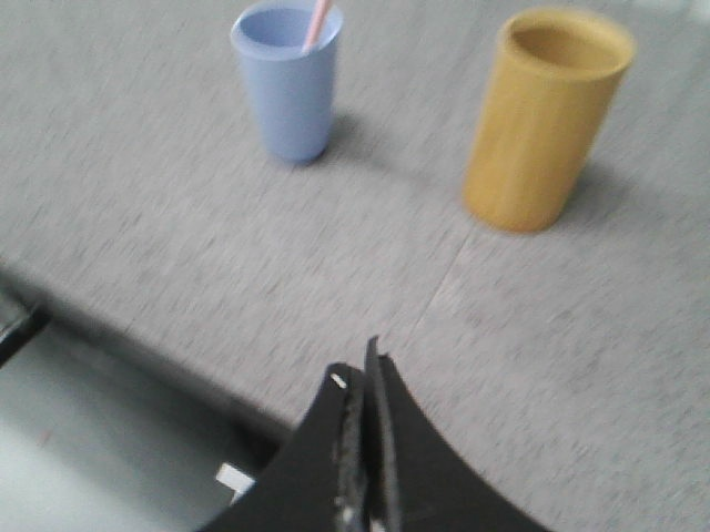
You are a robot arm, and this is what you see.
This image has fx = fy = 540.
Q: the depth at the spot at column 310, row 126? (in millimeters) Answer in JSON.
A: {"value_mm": 438}
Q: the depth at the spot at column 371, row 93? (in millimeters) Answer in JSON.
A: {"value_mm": 545}
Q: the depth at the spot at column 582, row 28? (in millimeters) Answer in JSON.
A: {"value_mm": 360}
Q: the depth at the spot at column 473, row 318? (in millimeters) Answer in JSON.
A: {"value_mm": 366}
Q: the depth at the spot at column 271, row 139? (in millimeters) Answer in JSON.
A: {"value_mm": 448}
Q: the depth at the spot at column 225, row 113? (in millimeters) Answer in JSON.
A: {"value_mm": 521}
